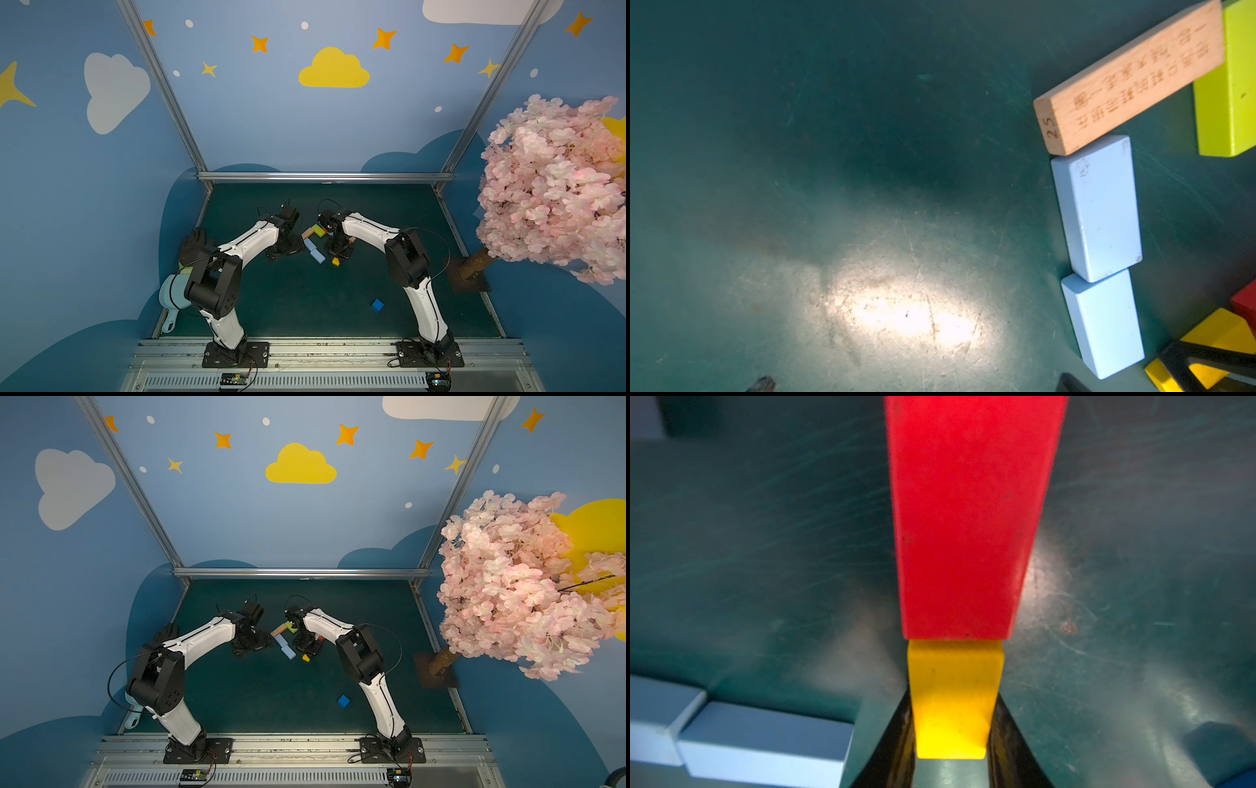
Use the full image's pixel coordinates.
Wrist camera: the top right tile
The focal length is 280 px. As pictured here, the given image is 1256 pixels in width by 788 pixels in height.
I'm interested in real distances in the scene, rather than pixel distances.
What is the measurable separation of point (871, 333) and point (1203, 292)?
7.81 inches

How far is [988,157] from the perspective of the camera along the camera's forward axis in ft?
0.426

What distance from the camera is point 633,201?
102 millimetres

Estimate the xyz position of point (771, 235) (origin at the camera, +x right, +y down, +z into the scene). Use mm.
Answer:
(-77, 17, 117)

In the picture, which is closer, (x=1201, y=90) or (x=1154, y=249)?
(x=1201, y=90)

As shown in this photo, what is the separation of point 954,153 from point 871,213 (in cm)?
4.5

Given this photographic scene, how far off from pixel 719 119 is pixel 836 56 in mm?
51

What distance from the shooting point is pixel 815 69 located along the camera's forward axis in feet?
0.348

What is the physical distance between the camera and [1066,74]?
0.129m

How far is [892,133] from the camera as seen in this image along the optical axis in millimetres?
118

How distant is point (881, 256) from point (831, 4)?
3.86 inches

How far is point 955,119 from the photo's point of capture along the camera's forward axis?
0.123 m

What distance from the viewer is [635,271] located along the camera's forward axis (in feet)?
0.353

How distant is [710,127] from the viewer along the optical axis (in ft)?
0.336

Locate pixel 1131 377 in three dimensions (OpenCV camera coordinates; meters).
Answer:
(0.121, 0.111, 0.187)

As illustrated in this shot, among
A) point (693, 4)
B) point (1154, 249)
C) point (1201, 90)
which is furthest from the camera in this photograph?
point (1154, 249)

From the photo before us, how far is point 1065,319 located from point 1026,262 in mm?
45

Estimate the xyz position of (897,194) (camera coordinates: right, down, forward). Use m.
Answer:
(-0.021, -0.001, 0.125)

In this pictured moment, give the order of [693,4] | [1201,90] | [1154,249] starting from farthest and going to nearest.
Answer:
1. [1154,249]
2. [1201,90]
3. [693,4]

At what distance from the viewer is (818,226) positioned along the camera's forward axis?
12.0 cm

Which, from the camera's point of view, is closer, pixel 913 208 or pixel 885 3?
pixel 885 3

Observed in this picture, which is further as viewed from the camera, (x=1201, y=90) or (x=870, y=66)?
(x=1201, y=90)
